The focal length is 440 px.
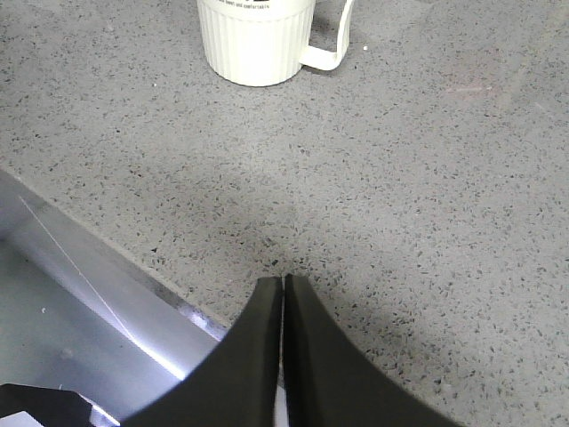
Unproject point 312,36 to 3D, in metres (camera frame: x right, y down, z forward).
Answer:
(0.024, -0.132, 0.350)

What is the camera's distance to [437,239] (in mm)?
254

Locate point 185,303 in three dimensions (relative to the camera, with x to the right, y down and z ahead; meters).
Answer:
(-0.050, 0.052, 0.226)

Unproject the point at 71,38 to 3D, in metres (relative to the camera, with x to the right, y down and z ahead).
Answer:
(-0.156, -0.122, 0.327)

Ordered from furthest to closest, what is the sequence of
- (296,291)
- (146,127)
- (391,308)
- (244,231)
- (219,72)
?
(219,72)
(146,127)
(244,231)
(391,308)
(296,291)

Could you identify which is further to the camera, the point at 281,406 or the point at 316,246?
the point at 316,246

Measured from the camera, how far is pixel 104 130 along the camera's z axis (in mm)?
284

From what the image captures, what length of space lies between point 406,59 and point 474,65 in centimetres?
5.3

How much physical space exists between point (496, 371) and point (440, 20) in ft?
0.934

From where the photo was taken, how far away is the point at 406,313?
0.228m

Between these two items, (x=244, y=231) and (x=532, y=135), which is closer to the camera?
(x=244, y=231)

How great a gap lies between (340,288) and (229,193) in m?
0.087

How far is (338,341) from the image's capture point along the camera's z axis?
81 mm

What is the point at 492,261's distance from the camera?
248 millimetres

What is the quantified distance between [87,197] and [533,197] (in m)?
0.270

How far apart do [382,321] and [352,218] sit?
2.45 inches

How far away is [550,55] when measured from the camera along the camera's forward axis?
353 mm

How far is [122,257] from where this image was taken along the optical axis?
0.785ft

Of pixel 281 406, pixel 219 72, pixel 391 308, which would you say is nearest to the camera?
pixel 281 406

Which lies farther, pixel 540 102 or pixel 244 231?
pixel 540 102

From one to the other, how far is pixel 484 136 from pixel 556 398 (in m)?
0.166

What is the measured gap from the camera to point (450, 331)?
0.224 m

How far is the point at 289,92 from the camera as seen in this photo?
0.313 m
